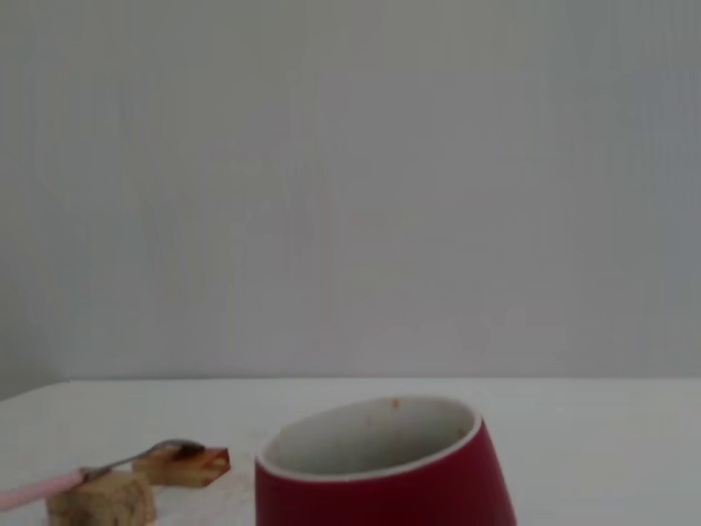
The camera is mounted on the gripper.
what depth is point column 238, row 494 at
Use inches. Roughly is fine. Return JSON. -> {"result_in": 16}
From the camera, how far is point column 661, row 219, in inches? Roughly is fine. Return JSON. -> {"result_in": 19}
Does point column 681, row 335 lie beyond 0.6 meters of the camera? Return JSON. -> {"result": false}
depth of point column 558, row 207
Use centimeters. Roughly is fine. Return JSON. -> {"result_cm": 50}
